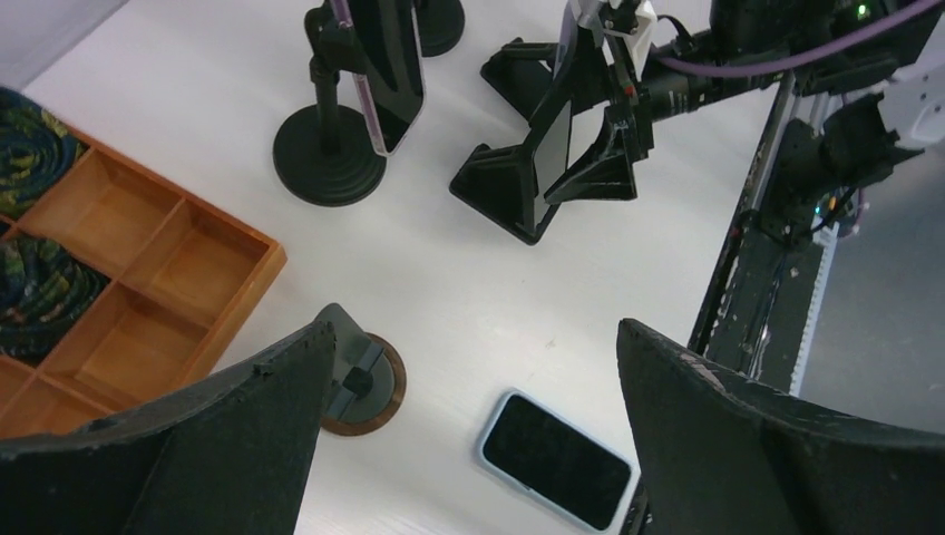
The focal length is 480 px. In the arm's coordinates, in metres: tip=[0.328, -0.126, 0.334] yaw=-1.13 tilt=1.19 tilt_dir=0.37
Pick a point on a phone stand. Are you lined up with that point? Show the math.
Phone stand: at (369, 379)
Going straight down, the gripper lands at: (412, 391)
Offset right in the picture ≈ -0.040 m
Offset up in the picture ≈ 0.009 m
Picture right, in the arm's axes = (cos(yaw), sin(yaw)) = (cos(-1.13), sin(-1.13)) = (0.427, -0.904)
Picture up, in the arm's axes = (-sin(yaw), cos(yaw)) = (0.904, 0.427)
Move = offset right * picture right + offset up * picture up = -0.040 * (0.427, -0.904) + 0.009 * (0.904, 0.427) = (-0.009, 0.040) m
Target = tip + move = (0.328, -0.126) + (-0.009, 0.040) = (0.319, -0.086) m
Distance to move = sqrt((-0.009)^2 + 0.040^2) = 0.041 m
Lined up (within 0.02 m)? 0.041 >= 0.02, so no
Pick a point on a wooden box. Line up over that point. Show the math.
Wooden box: at (188, 264)
Going straight down, the gripper lands at: (412, 391)
Offset right in the picture ≈ -0.206 m
Offset up in the picture ≈ 0.108 m
Picture right, in the arm's axes = (cos(yaw), sin(yaw)) = (cos(-1.13), sin(-1.13)) = (0.427, -0.904)
Picture up, in the arm's axes = (-sin(yaw), cos(yaw)) = (0.904, 0.427)
Move = offset right * picture right + offset up * picture up = -0.206 * (0.427, -0.904) + 0.108 * (0.904, 0.427) = (0.010, 0.232) m
Target = tip + move = (0.328, -0.126) + (0.010, 0.232) = (0.338, 0.106) m
Distance to move = sqrt(0.010^2 + 0.232^2) = 0.232 m
Lined up before the move (within 0.02 m)? 0.232 >= 0.02, so no
